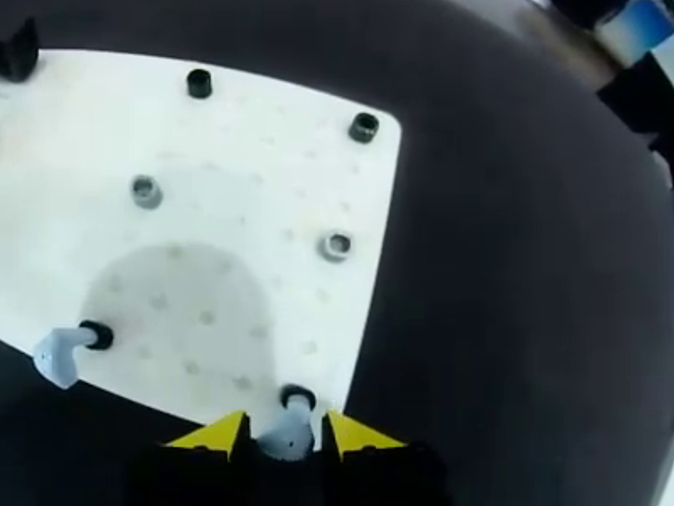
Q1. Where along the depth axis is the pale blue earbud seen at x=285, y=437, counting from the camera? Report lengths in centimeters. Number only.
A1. 9.1

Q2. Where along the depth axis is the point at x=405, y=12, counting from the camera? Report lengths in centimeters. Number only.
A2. 20.8

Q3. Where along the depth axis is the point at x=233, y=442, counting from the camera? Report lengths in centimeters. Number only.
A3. 9.4

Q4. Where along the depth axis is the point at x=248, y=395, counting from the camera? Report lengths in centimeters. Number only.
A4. 11.9

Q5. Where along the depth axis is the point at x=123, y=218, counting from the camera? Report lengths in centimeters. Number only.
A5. 12.5

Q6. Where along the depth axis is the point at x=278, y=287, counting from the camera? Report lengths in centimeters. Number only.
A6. 13.2

